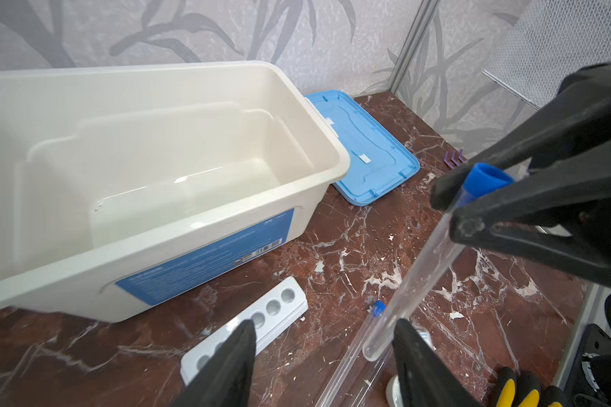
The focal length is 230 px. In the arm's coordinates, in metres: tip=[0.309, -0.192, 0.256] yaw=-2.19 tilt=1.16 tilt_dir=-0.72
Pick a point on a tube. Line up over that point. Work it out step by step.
Tube: pixel (486, 179)
Spot straight below the gripper: (275, 380)
Gap right in the image ≈ 0.055 m
Gap up in the image ≈ 0.044 m
Image right, in the arm's axes = (cos(yaw), sin(yaw)) = (cos(-2.19), sin(-2.19)) = (-0.580, -0.814)
Image up, in the arm's axes = (-sin(yaw), cos(yaw)) = (0.814, -0.580)
Move = gap right × image right + gap up × image up = 0.055 × (-0.580, -0.814) + 0.044 × (0.814, -0.580) = (0.004, -0.070) m
Goal = tip + move = (0.309, -0.192) + (0.004, -0.070) = (0.313, -0.262) m
Length of the move = √(0.004² + (-0.070)²) = 0.070 m
Lined up already (within 0.02 m)? 0.070 ≥ 0.02, so no
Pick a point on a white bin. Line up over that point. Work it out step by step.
White bin: pixel (155, 162)
Spot straight below the gripper: (275, 380)
Gap right in the image ≈ -0.223 m
Gap up in the image ≈ 0.254 m
Image right, in the arm's axes = (cos(yaw), sin(yaw)) = (cos(-2.19), sin(-2.19)) = (-0.580, -0.814)
Image up, in the arm's axes = (-sin(yaw), cos(yaw)) = (0.814, -0.580)
Move = gap right × image right + gap up × image up = -0.223 × (-0.580, -0.814) + 0.254 × (0.814, -0.580) = (0.336, 0.034) m
Goal = tip + move = (0.309, -0.192) + (0.336, 0.034) = (0.645, -0.158) m
Length of the move = √(0.336² + 0.034²) = 0.338 m
Lined up already (within 0.02 m)? 0.338 ≥ 0.02, so no
